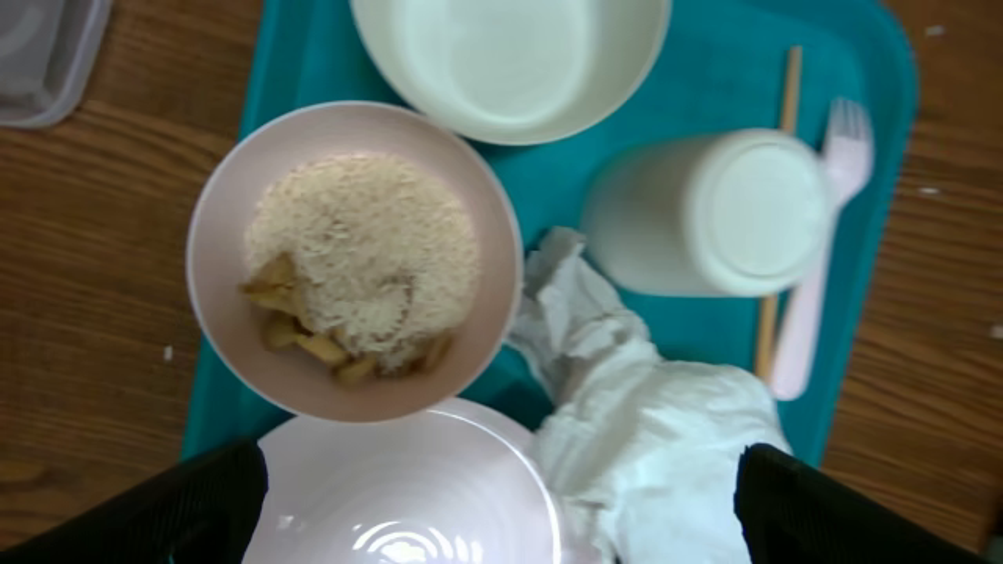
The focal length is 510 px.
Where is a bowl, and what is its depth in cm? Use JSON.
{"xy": [336, 127], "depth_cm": 19.1}
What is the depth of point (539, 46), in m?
0.225
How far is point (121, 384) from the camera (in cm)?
22.4
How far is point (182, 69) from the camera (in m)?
0.215
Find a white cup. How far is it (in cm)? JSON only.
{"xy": [709, 218], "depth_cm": 16.6}
